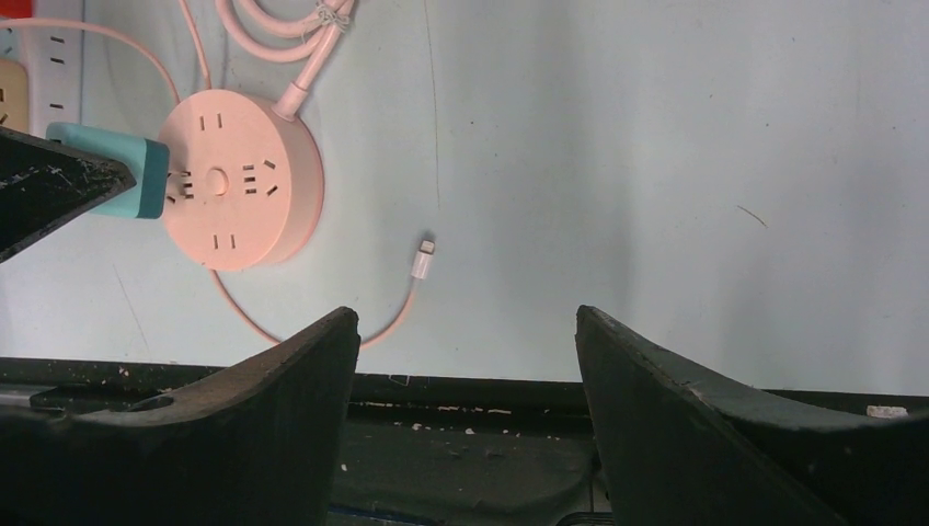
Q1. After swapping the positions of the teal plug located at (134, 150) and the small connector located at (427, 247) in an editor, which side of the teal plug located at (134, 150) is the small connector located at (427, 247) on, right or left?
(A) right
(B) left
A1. (B) left

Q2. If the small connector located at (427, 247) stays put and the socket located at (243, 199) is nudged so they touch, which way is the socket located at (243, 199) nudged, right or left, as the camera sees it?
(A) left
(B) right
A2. (B) right

